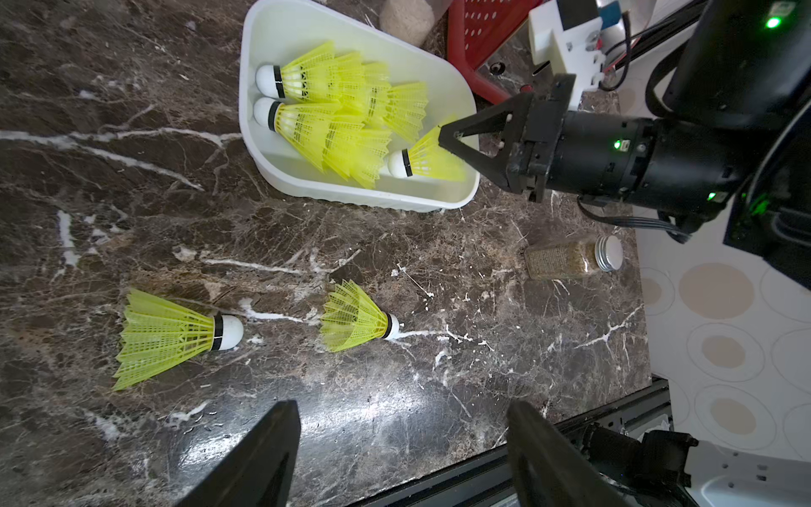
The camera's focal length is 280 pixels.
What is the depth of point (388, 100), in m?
0.299
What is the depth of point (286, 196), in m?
0.289
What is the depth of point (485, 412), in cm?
37.9
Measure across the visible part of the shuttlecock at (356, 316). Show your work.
Real span ≈ 6.0 cm
Edge pixels: (349, 281), (363, 343)
Apparent span = √((363 - 349)² + (343 - 281)²) = 64 px
